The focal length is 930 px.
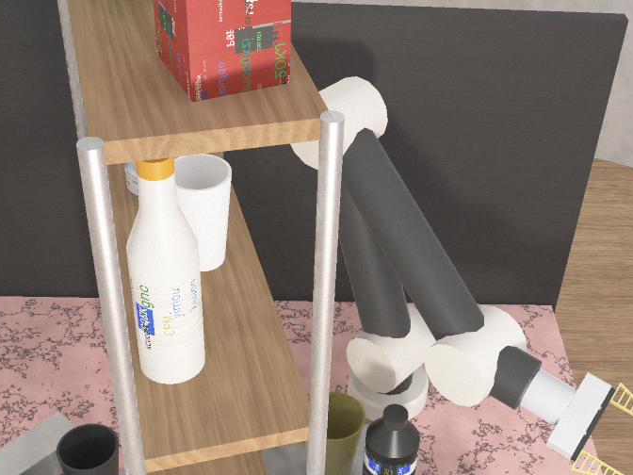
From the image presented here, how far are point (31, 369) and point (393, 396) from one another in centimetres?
50.8

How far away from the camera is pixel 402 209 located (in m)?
1.071

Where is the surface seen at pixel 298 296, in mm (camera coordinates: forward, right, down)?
(1448, -29, 92)

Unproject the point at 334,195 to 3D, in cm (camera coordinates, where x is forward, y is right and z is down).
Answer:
(65.7, 1.3, -3.0)

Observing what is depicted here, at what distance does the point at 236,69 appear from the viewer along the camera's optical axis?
2.081ft

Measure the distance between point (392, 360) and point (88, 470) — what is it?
1.276 ft

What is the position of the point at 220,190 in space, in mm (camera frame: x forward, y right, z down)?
(917, -94, -46)

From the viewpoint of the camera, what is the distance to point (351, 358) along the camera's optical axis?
1229 mm

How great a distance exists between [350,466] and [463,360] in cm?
23.6

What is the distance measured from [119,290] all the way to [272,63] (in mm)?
192

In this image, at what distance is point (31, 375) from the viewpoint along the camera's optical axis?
1.307 m

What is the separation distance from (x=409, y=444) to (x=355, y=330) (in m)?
0.325

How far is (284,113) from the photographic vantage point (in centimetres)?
62.7

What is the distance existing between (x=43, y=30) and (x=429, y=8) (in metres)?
0.484

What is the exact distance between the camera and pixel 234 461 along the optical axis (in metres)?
1.174

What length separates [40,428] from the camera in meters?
1.170

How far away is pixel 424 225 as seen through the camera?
3.535ft

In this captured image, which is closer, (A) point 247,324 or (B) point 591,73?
(A) point 247,324

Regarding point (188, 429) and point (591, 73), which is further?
point (591, 73)

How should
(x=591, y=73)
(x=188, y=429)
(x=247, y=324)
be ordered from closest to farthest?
(x=188, y=429)
(x=247, y=324)
(x=591, y=73)

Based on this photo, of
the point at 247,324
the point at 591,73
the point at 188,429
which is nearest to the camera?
the point at 188,429

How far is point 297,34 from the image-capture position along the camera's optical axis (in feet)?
3.860
